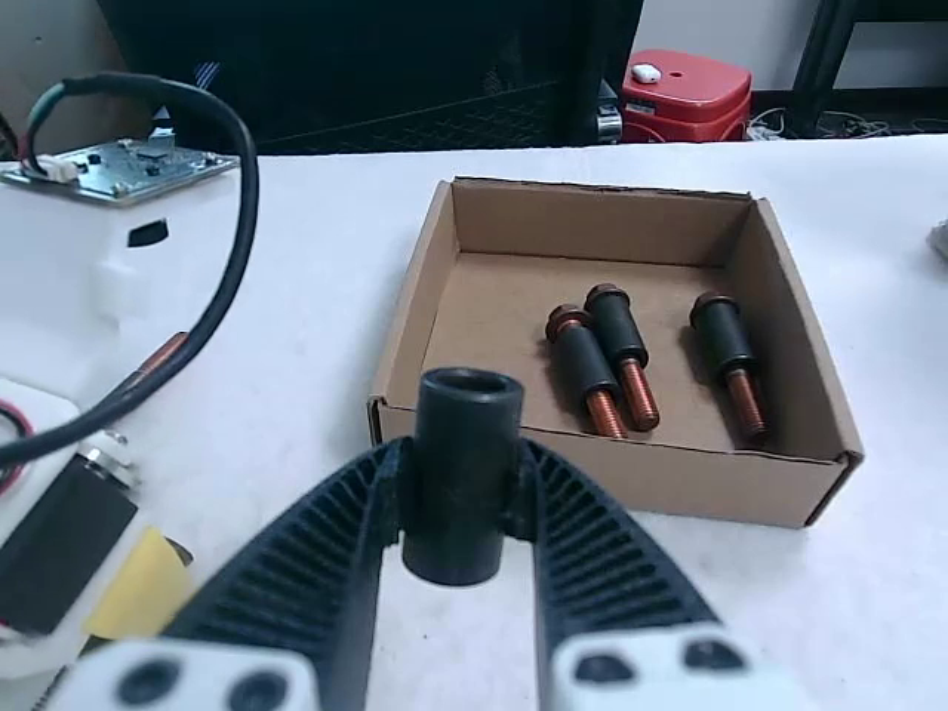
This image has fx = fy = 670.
Operator: Before the grasp: does the black sleeve fit within a 1 centimetre grip aperture? Write 1 for yes and 0 for no.
Robot: 0
Operator: how long is the black sleeve actually, not in the image
(Unit: centimeters) Round it. Write numbers in words.
Robot: Four centimetres.
Operator: distance camera the black sleeve
(Unit: centimeters) Round it. Write numbers in words.
Robot: Twelve centimetres.
Operator: camera to the cardboard box distance pls
(Unit: centimeters) Round it. Write numbers in words.
Robot: Twenty-two centimetres.
